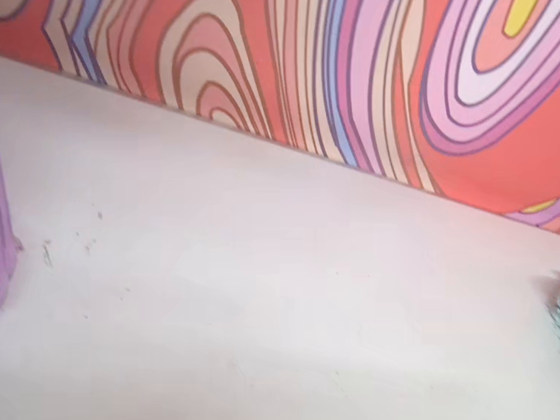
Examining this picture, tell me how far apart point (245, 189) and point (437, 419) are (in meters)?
0.250

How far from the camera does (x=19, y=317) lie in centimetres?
28.7

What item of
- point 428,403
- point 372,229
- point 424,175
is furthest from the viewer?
point 424,175

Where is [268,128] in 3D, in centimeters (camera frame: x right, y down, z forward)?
(-1.1, -8.3, 58.1)

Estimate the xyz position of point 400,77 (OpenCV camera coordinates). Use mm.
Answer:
(136, -134, 570)

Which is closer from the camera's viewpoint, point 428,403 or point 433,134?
point 428,403

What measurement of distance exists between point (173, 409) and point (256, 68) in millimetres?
362

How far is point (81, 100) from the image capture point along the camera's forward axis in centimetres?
46.5

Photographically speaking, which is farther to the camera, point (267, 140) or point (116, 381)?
point (267, 140)

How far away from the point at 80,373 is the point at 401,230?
13.81 inches

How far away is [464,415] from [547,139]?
414 mm

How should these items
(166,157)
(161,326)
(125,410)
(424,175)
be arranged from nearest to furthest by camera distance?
(125,410) < (161,326) < (166,157) < (424,175)

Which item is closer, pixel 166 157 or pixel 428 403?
pixel 428 403

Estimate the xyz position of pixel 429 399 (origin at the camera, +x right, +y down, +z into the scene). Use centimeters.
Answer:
(11.5, 13.6, 35.8)

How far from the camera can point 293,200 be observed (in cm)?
48.4

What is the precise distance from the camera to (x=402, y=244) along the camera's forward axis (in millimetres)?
503

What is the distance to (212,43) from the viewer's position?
525mm

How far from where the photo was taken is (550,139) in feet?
2.093

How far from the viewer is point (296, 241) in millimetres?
440

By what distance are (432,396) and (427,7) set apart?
0.368 m

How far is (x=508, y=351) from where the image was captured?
0.442 m

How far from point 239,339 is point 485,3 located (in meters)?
0.422

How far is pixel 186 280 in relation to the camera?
355 millimetres
